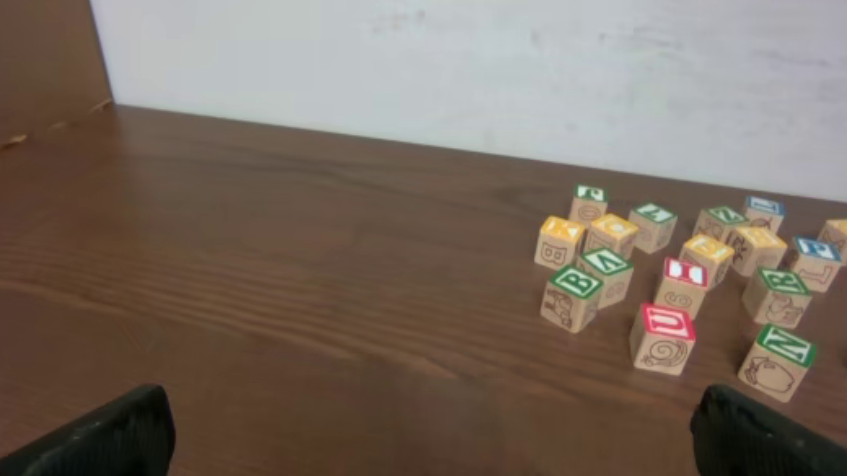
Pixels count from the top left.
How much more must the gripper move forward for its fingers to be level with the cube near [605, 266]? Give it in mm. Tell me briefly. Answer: Close to 261mm.
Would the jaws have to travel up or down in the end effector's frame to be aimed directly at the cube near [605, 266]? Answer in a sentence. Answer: Move the gripper down.
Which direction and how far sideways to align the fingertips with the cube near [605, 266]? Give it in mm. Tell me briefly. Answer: 127mm to the right or so.
